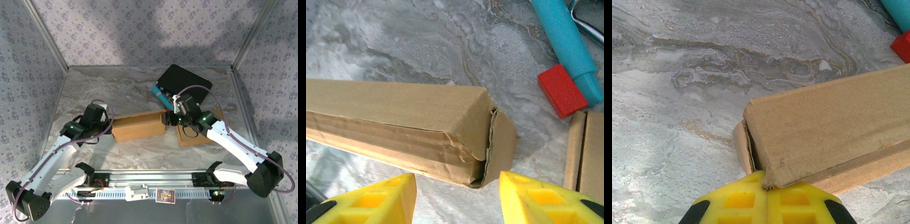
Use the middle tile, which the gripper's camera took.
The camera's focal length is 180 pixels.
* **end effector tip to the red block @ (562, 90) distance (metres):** 0.186
